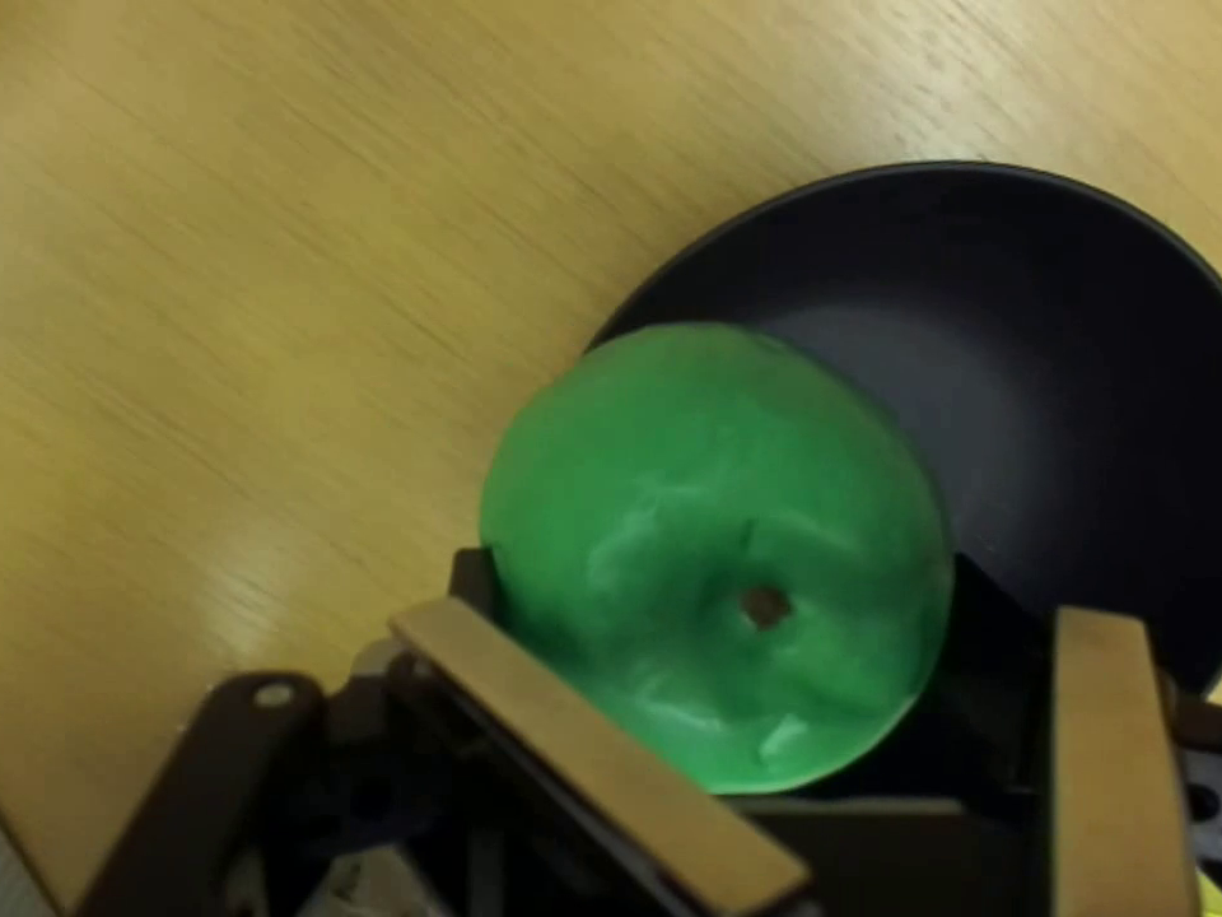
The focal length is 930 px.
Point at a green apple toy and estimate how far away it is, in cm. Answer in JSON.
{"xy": [717, 543], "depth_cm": 12.5}
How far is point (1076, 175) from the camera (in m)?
0.249
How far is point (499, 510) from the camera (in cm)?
14.3
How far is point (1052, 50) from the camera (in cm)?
23.9
